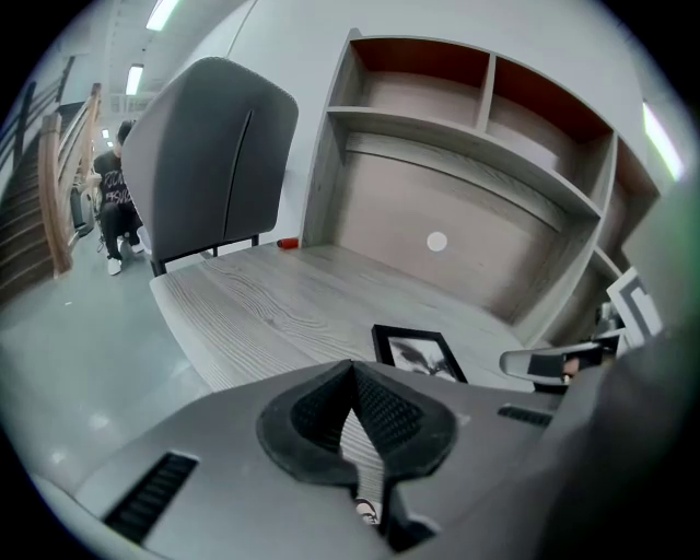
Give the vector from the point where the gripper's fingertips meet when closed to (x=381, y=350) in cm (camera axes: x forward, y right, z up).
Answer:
(7.1, 2.9, -2.8)

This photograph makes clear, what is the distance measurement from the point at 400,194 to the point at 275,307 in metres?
0.386

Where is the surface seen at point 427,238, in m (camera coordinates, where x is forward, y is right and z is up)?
(0.396, 0.201, 0.106)

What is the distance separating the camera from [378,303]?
287mm

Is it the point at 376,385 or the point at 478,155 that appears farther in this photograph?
the point at 478,155

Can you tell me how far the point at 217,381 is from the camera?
111 mm

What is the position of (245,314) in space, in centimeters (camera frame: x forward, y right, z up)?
(18.8, -13.2, -4.4)

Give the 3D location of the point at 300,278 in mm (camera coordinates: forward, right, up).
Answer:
(292, -89, 3)

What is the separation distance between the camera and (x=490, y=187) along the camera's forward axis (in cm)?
27.9

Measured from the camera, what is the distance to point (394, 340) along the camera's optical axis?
0.661ft

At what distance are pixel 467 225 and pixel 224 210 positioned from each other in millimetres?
589

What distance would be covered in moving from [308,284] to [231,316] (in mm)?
135

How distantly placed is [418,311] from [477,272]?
229 millimetres

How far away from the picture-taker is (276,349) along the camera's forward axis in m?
0.161

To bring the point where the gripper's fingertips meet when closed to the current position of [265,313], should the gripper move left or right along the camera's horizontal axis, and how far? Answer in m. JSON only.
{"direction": "left", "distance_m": 0.117}

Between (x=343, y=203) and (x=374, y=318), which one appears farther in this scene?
(x=343, y=203)

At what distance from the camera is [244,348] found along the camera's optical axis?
0.491 ft

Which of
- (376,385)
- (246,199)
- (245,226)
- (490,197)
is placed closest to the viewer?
(376,385)

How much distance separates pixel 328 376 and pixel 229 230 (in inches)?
18.22

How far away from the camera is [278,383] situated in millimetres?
71

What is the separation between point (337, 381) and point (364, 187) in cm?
45.1

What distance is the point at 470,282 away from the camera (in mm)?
383

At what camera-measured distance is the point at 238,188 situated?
0.325 m

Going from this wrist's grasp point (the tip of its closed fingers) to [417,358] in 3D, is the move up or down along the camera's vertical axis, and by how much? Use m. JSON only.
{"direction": "down", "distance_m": 0.043}

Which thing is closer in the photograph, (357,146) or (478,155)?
(478,155)

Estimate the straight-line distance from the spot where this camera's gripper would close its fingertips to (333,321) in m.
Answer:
0.116

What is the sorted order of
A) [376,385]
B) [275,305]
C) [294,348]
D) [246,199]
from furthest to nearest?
[246,199], [275,305], [294,348], [376,385]
